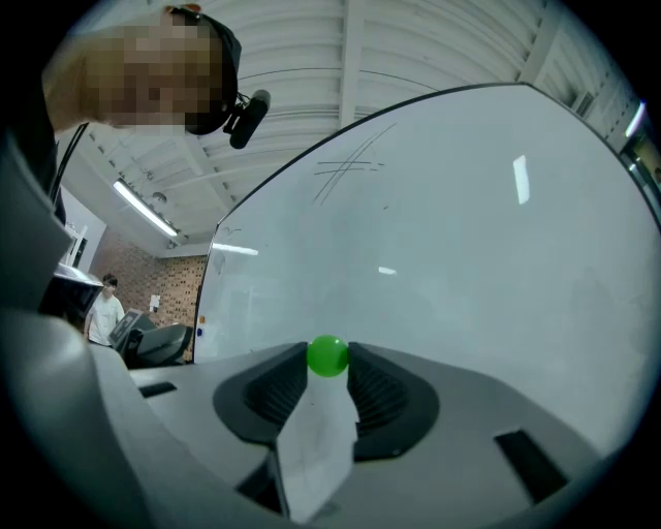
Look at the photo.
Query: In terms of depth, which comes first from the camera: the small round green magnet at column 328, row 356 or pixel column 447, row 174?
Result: small round green magnet at column 328, row 356
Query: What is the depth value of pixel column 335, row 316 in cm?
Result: 18.1
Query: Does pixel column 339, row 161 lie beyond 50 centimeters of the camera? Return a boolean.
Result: false
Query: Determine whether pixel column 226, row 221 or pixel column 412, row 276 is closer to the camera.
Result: pixel column 412, row 276
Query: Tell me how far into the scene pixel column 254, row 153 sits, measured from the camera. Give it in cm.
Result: 139.6
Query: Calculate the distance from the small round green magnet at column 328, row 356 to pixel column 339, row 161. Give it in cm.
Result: 32.7
